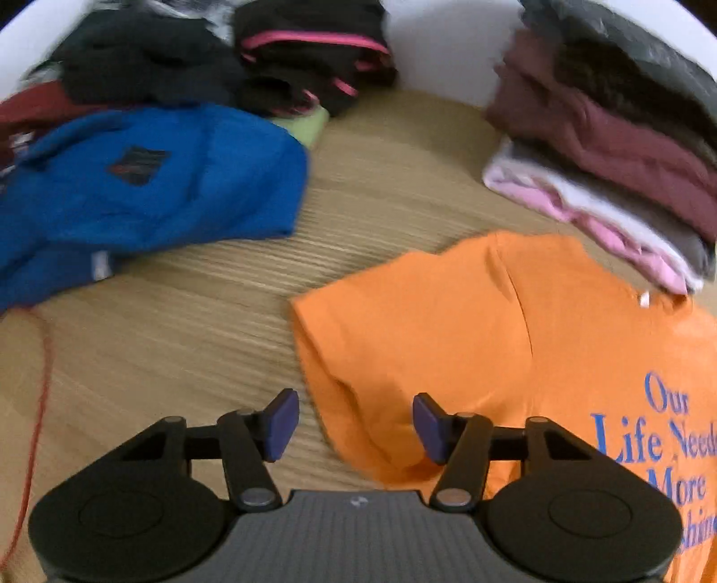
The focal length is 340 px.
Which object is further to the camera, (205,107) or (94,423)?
(205,107)

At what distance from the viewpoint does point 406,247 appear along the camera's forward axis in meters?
0.238

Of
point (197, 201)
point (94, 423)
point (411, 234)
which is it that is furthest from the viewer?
point (411, 234)

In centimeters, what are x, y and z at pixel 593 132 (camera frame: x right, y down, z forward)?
(19.1, -14.6, 19.1)

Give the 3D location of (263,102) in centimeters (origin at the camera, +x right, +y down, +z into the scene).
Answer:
(-9.2, -20.5, 27.0)

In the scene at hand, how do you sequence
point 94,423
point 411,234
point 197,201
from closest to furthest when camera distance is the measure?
point 94,423 < point 197,201 < point 411,234

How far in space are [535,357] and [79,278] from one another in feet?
1.086

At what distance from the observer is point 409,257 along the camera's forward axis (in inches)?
8.92

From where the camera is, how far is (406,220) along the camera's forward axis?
254 millimetres

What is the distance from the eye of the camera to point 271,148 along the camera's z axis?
23.3 cm

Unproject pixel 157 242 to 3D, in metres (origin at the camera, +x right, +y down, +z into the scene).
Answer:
(-0.130, -0.045, 0.184)

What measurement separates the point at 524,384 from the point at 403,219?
0.152 m

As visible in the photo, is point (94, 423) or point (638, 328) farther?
point (638, 328)

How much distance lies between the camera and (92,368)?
159 mm

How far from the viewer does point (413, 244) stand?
240mm

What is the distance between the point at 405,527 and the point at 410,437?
0.370 ft

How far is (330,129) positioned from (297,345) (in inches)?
10.45

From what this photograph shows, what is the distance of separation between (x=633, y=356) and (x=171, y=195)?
380 mm

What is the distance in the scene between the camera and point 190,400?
0.160m

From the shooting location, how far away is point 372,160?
30.0 centimetres

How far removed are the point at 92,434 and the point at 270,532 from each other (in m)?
0.169

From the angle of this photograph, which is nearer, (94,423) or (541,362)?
(94,423)

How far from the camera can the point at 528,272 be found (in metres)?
0.232
